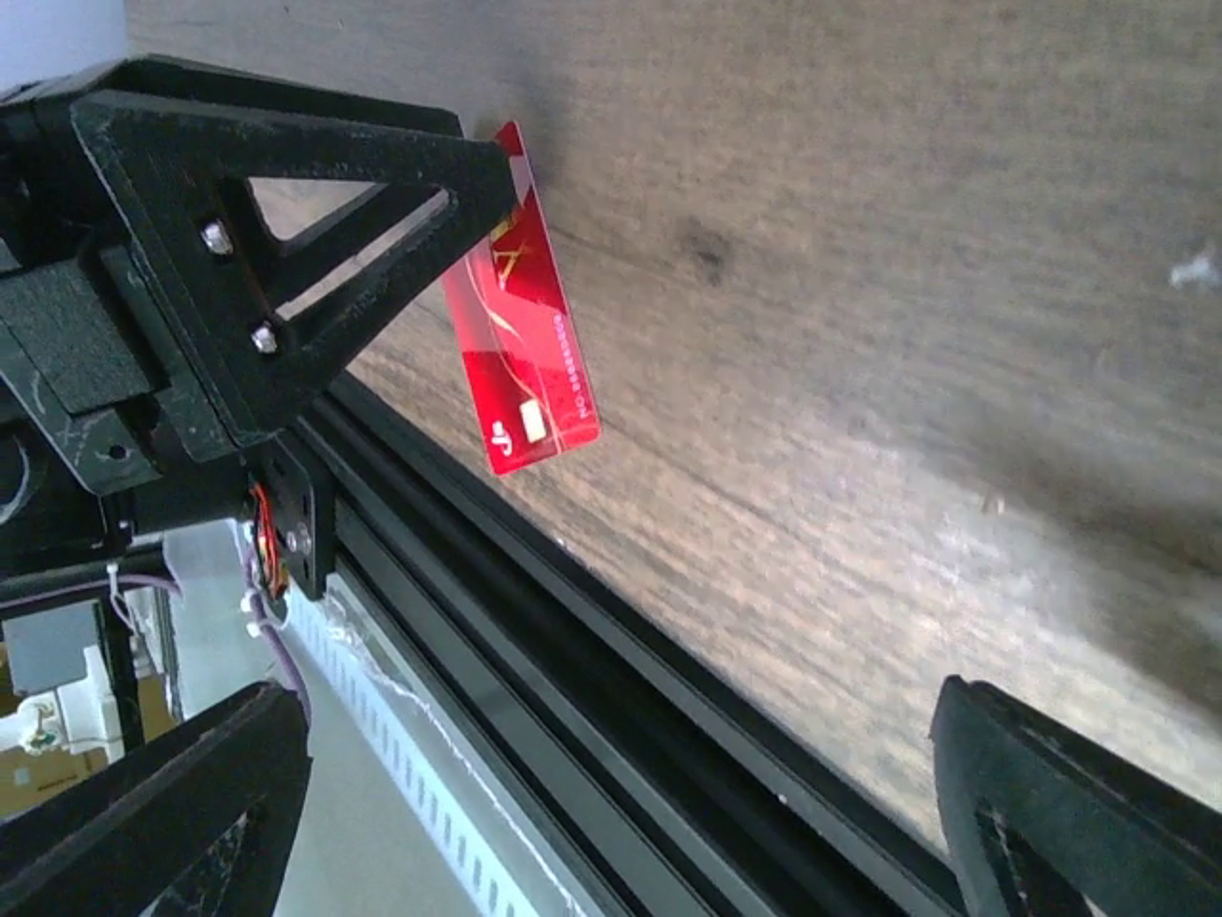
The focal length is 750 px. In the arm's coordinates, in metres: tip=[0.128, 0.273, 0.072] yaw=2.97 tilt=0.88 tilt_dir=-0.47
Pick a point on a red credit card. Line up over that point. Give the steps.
Red credit card: at (506, 300)
Going straight down, the gripper lands at: (878, 604)
Offset right in the picture ≈ -0.112 m
Offset up in the picture ≈ 0.054 m
Picture right, in the arm's axes = (cos(yaw), sin(yaw)) = (cos(2.97), sin(2.97)) = (-0.985, 0.171)
Picture up, in the arm's axes = (-sin(yaw), cos(yaw)) = (-0.171, -0.985)
Move = offset right × picture right + offset up × picture up = -0.112 × (-0.985, 0.171) + 0.054 × (-0.171, -0.985) = (0.101, -0.072) m
Target = tip + move = (0.128, 0.273) + (0.101, -0.072) = (0.229, 0.201) m
Distance to move = √(0.101² + (-0.072)²) = 0.124 m
Lined up already (within 0.02 m)? 0.124 ≥ 0.02, so no
